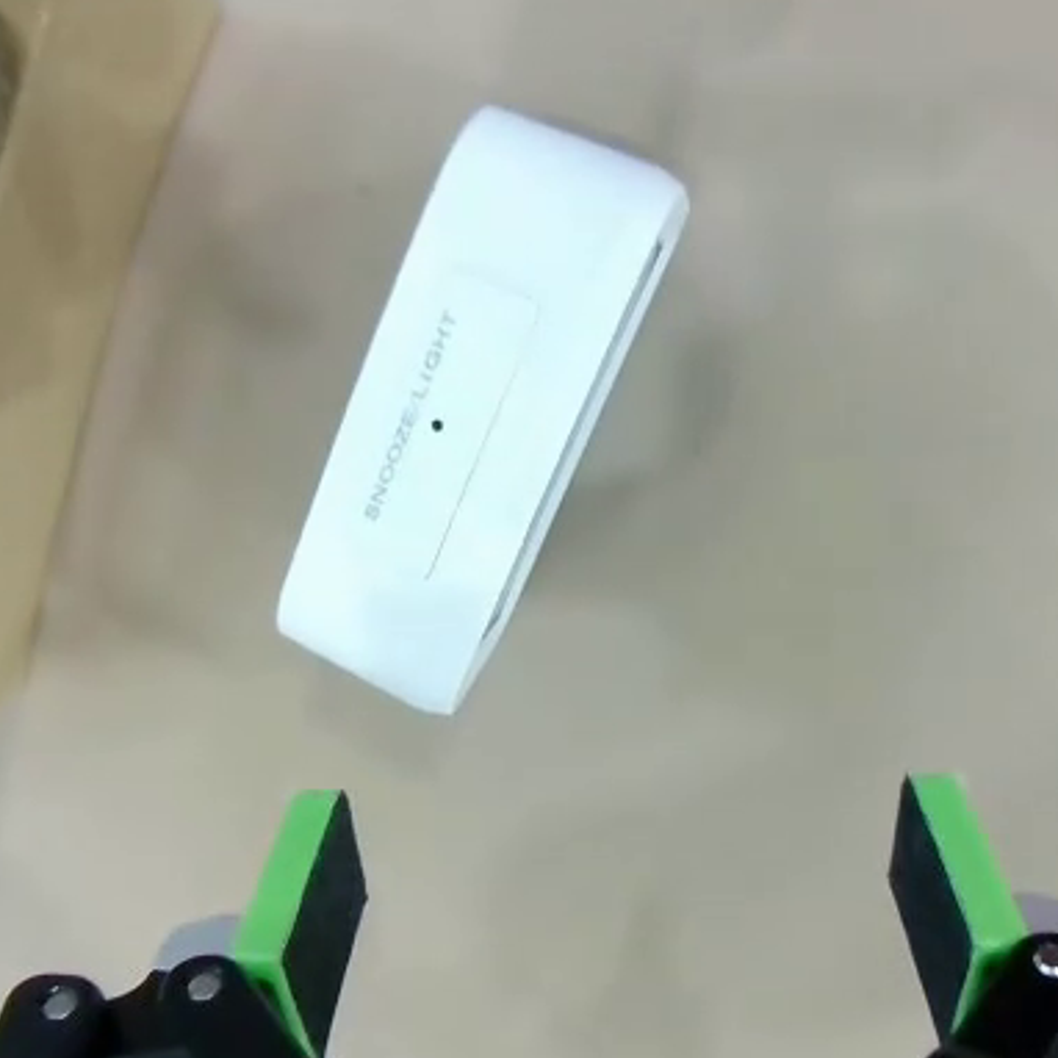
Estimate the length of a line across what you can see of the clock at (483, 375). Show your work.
Physical span ≈ 13.0 cm
Edge pixels: (352, 671), (588, 140)
Span in the image = √((588 − 352)² + (671 − 140)²) = 581 px
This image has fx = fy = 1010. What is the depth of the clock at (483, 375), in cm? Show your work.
Distance = focal length × physical span / span in the image = 1010 × 13.0 / 581 = 22.6 cm
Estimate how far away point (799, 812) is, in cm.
30.3
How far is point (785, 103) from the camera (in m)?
0.26
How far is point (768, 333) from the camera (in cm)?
27.1
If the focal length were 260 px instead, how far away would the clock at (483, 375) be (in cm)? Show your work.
Distance = focal length × physical span / span in the image = 260 × 13.0 / 581 = 5.8 cm
